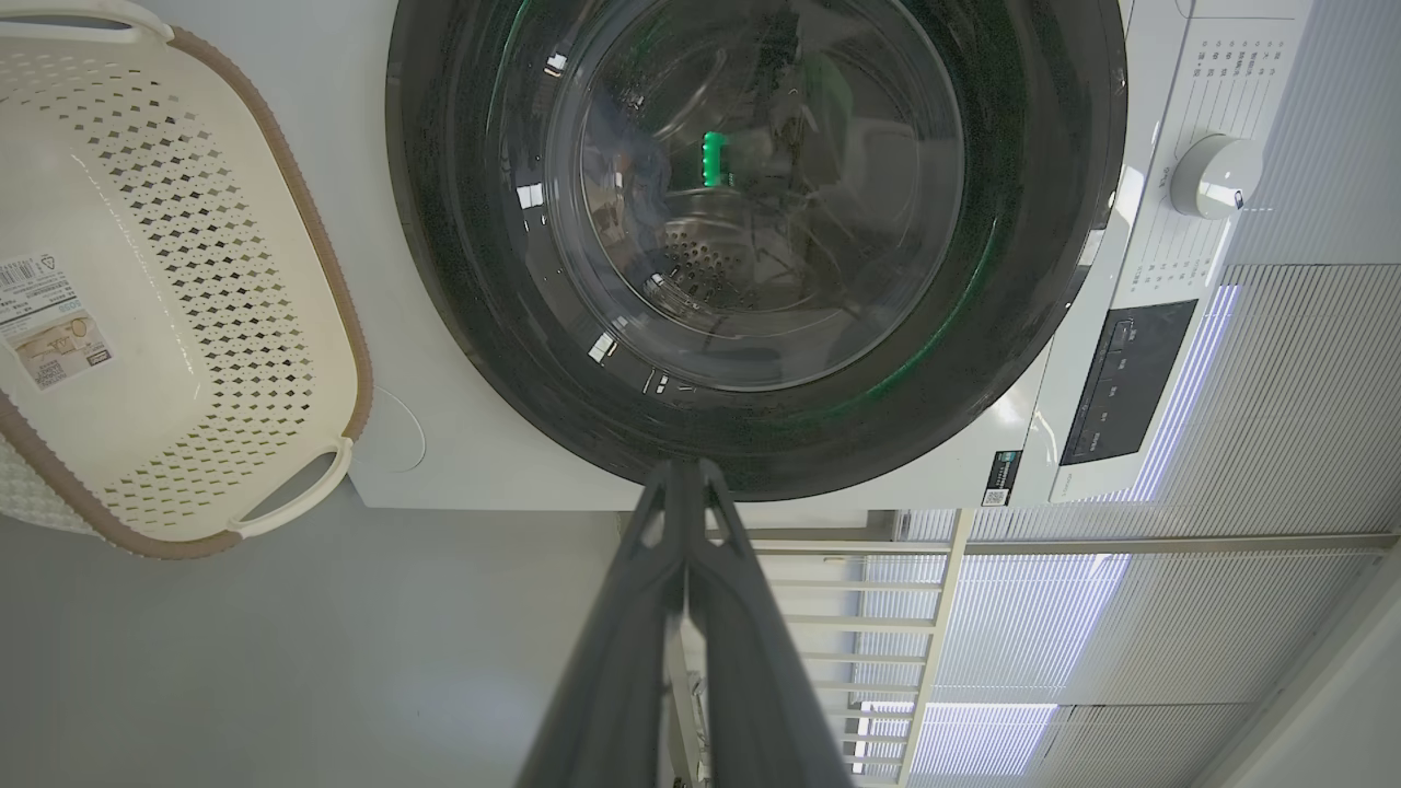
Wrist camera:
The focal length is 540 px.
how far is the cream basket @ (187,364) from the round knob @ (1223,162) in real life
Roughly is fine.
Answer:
29 inches
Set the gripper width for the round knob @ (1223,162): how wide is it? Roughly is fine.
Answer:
2 inches
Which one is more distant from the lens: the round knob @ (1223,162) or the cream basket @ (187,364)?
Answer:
the cream basket
